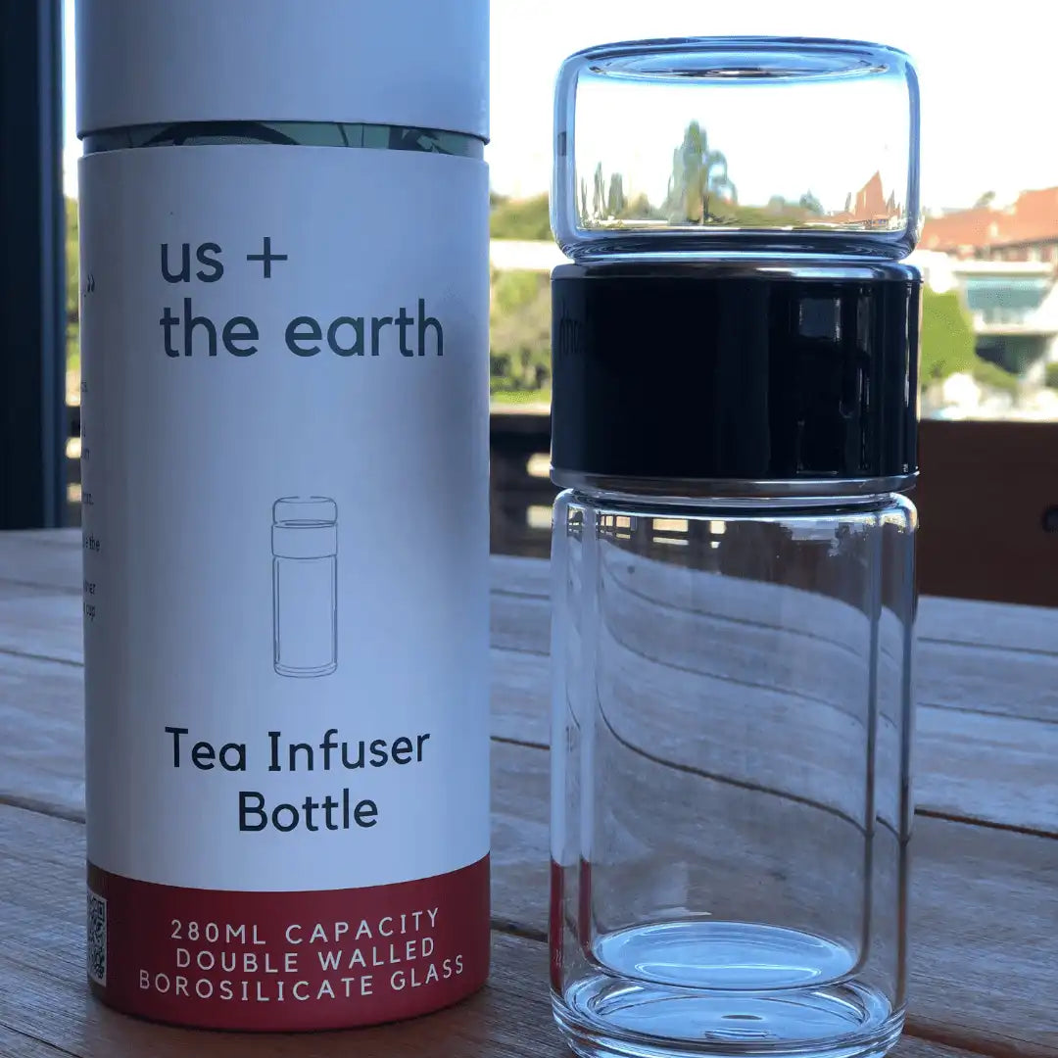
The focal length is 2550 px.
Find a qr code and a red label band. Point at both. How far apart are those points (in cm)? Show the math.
Qr code: pixel (96, 938), depth: about 49.1 cm
Red label band: pixel (288, 951), depth: about 47.1 cm
Offset in the image plane: about 3.9 cm
Depth offset = 49.1 - 47.1 = 2.0 cm
Distance = sqrt(offset in the image plane^2 + depth offset^2) = sqrt(3.9^2 + 2.0^2) = 4.4 cm
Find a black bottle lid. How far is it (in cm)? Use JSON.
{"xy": [736, 370], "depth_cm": 44.5}
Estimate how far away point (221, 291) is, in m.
0.463
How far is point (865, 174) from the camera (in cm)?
49.2
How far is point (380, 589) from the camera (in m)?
0.475
